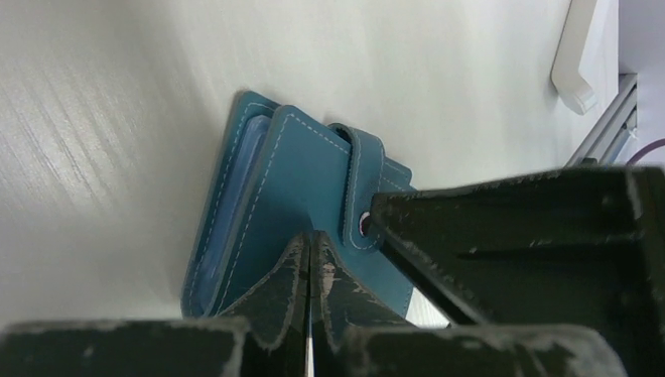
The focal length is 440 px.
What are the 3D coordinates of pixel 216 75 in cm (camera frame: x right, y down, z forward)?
(-3.7, -3.6, 13.6)

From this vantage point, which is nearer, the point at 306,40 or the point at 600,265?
the point at 600,265

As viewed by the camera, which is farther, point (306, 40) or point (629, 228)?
point (306, 40)

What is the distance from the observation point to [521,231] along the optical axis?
132mm

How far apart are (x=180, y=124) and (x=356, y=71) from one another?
83 mm

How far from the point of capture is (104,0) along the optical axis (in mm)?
111

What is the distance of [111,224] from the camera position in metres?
0.12

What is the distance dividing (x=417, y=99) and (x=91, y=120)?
15.3 cm

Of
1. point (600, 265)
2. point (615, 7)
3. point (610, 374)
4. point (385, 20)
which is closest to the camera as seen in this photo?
point (610, 374)

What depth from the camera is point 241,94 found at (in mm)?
144

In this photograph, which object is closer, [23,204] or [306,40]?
[23,204]

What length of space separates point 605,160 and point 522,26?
0.27 m

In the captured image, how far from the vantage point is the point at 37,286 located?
107mm

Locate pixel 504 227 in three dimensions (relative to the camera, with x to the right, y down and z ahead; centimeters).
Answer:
(5.2, 1.2, 13.4)

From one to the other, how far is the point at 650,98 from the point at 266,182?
61.7 centimetres

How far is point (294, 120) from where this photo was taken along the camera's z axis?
140 mm

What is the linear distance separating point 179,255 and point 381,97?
0.11 meters

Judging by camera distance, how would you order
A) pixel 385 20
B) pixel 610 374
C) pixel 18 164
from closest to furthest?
pixel 610 374, pixel 18 164, pixel 385 20

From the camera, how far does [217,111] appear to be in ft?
0.45

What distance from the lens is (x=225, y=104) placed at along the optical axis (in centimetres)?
14.0

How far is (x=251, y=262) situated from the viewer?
13.4cm

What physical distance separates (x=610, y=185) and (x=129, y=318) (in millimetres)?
146

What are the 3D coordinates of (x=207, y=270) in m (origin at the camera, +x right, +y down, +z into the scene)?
(-0.039, 0.026, 0.135)
